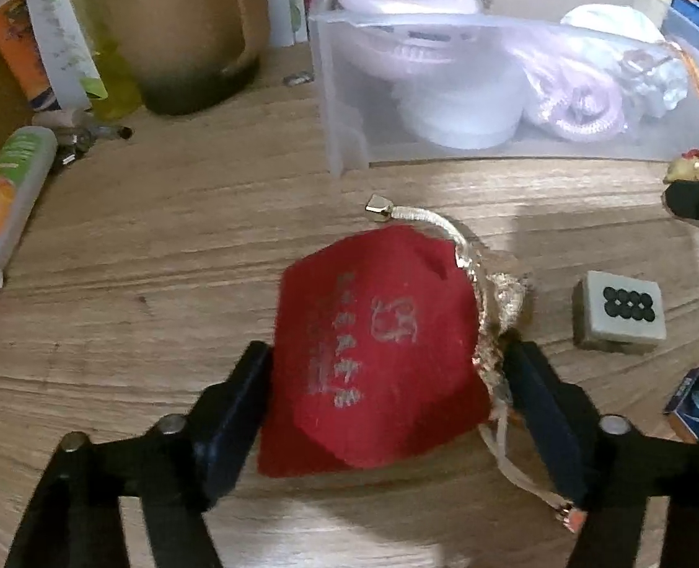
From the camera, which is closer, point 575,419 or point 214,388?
point 575,419

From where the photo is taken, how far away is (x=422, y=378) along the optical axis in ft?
0.306

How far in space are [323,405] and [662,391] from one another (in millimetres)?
122

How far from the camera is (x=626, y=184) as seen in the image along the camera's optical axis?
152mm

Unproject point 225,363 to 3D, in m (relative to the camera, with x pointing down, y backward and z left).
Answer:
(0.028, -0.128, 0.044)

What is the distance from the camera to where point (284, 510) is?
4.00 inches

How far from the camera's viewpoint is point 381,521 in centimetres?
9.8

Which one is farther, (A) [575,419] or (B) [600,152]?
(B) [600,152]

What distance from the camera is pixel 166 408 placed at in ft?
0.395

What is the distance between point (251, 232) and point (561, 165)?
15.1 centimetres

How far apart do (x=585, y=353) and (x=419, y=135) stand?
0.365ft

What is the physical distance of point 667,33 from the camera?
0.516ft

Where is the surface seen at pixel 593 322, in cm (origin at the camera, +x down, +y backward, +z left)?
(1.4, -10.5, -7.8)

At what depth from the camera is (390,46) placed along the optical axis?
0.111m

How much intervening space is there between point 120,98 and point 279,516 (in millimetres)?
264

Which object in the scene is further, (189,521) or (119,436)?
(119,436)

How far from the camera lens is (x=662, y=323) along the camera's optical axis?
100 millimetres

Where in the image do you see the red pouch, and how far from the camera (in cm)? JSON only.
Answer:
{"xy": [376, 345], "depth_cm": 9.6}
